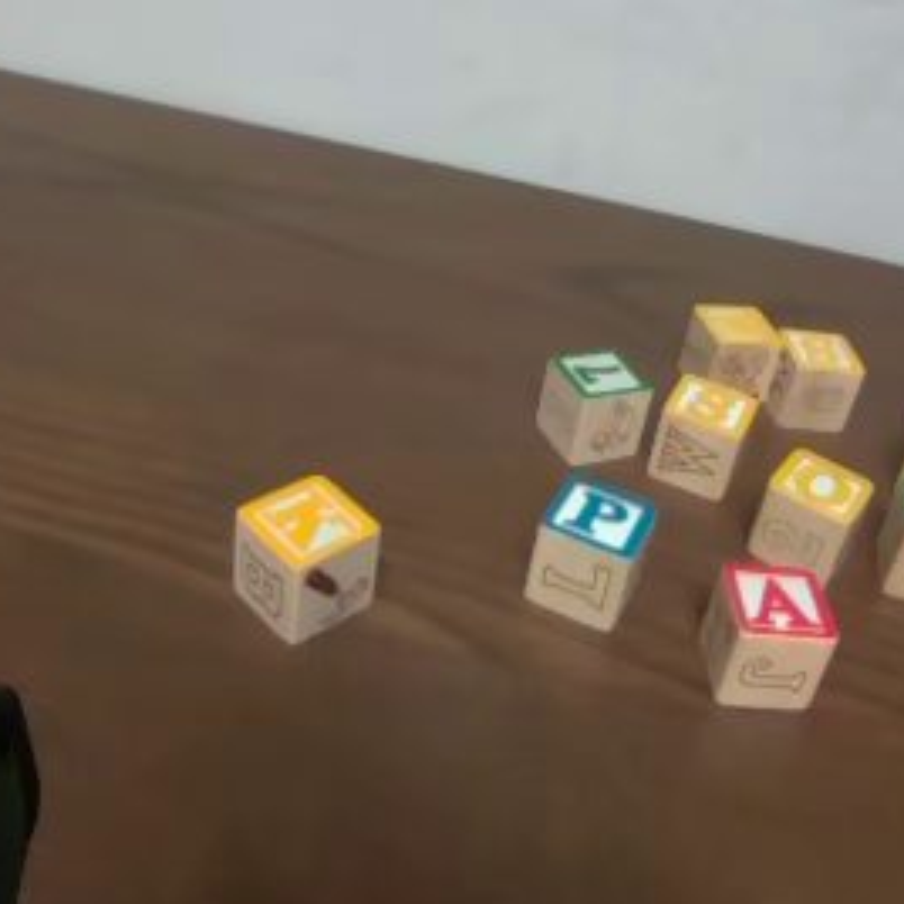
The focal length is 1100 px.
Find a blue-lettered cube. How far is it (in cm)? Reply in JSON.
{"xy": [595, 527], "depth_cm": 33.0}
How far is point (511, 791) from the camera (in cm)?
28.2
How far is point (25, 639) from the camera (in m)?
0.295
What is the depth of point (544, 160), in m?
0.622
